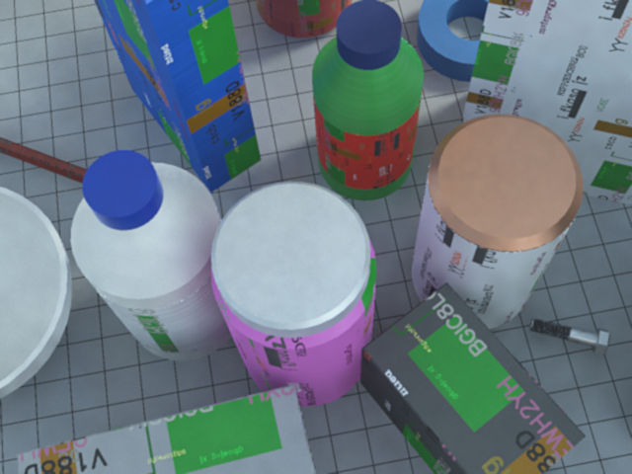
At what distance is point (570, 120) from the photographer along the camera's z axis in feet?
1.419

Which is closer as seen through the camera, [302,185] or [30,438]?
[302,185]

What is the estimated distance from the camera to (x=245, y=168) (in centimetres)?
50.7

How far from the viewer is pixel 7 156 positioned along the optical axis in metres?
0.521

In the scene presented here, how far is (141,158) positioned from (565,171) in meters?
0.177

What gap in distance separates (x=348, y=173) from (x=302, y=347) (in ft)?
0.492

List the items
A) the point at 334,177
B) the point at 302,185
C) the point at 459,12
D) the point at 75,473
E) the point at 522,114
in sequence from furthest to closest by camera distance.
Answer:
the point at 459,12 → the point at 334,177 → the point at 522,114 → the point at 75,473 → the point at 302,185

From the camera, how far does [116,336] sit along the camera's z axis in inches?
18.64

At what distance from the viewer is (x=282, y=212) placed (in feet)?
1.143

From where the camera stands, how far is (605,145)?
444mm

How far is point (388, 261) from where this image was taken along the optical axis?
0.484m

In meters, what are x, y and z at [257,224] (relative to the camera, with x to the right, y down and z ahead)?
(-0.024, -0.005, 0.347)

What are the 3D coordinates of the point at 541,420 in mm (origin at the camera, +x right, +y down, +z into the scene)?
(99, 80, 379)

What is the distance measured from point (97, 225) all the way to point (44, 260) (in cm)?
12.8

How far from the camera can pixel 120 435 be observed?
0.382m

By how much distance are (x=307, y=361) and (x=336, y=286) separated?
0.155 ft

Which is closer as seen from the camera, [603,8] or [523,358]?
[603,8]
